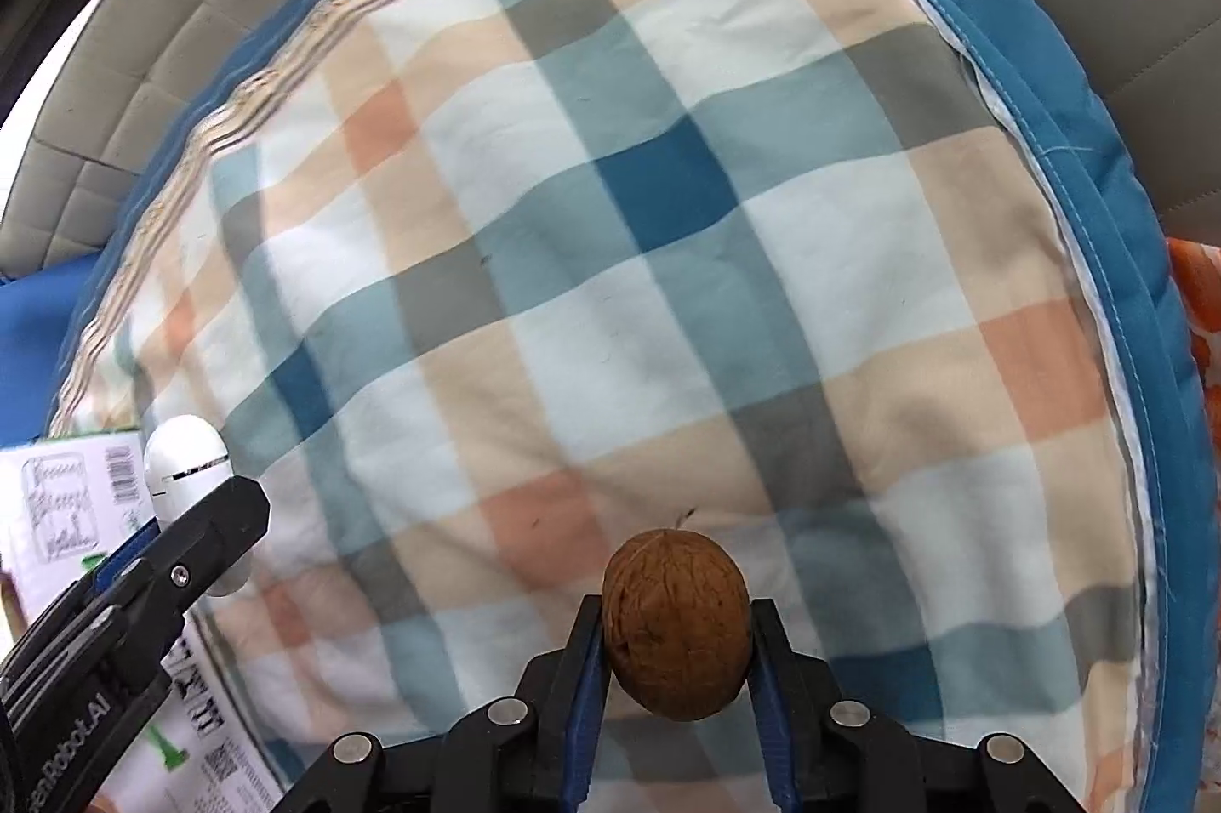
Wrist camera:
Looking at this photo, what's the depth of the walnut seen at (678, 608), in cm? 9.7cm
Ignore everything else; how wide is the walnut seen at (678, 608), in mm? 29mm
